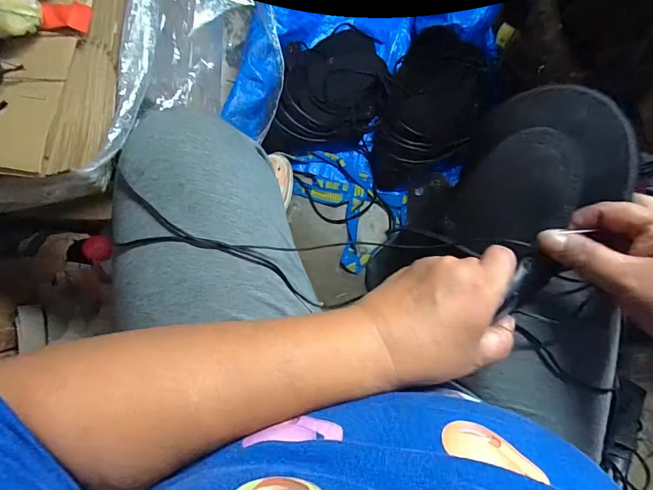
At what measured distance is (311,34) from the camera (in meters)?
0.793

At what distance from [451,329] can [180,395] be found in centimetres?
15.5

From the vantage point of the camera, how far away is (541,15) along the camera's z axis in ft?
1.637

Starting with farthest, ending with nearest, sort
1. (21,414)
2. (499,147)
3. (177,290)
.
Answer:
(499,147) → (177,290) → (21,414)

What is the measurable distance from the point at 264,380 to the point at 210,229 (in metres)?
0.135

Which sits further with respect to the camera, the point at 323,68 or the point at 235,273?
the point at 323,68

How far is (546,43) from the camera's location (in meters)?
0.497

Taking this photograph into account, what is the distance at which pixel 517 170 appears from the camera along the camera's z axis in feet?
0.982

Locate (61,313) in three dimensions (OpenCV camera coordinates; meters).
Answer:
(-0.367, 0.095, 0.525)

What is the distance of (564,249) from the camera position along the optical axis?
25.7 centimetres

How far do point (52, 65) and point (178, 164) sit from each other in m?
0.147

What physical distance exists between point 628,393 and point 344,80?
0.747 meters

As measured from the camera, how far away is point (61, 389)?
0.177 m

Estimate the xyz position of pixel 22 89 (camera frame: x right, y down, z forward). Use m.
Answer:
(-0.249, -0.127, 0.310)

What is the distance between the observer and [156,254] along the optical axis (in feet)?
0.919

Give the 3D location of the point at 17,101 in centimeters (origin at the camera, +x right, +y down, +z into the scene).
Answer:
(-25.2, -11.7, 30.9)

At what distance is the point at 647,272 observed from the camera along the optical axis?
0.226 m

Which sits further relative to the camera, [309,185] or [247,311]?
[309,185]

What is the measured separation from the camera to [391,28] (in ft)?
2.614

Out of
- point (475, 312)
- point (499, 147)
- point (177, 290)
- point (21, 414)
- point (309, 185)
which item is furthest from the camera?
point (309, 185)

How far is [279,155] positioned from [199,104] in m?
0.229

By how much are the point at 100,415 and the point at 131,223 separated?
0.153 m

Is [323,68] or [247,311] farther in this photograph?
[323,68]
